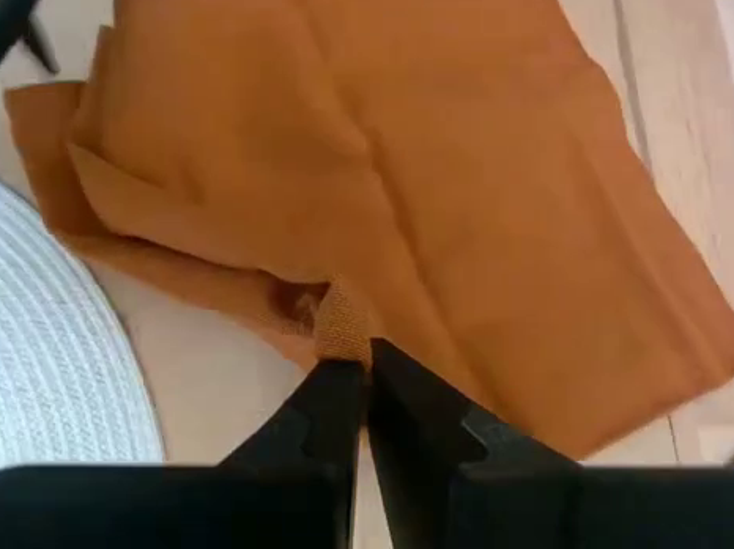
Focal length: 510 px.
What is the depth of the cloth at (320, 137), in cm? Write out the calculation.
Physical size ≈ 25.9 cm
Endpoints: (95, 61), (706, 269)
Size in the image = √((706 - 95)² + (269 - 61)²) = 645 px
Depth = focal length · physical size / size in the image = 510 · 25.9 / 645 = 20.5 cm
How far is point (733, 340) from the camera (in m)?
0.199
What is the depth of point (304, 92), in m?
0.205
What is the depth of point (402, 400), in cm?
7.5
